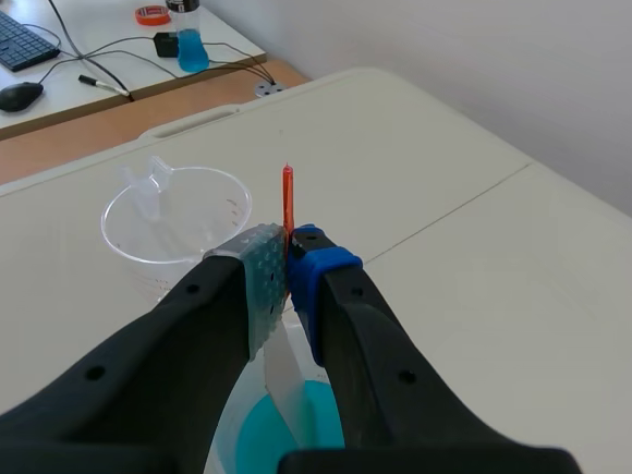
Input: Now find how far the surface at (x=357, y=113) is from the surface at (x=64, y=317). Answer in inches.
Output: 15.1 in
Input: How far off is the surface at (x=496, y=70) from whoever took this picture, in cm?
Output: 61.8 cm
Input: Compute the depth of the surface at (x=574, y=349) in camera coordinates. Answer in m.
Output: 0.326 m
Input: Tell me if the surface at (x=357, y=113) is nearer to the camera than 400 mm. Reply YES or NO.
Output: NO
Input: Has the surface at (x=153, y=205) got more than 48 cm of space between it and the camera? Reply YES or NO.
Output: NO
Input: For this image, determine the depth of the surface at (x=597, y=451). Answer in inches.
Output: 10.9 in
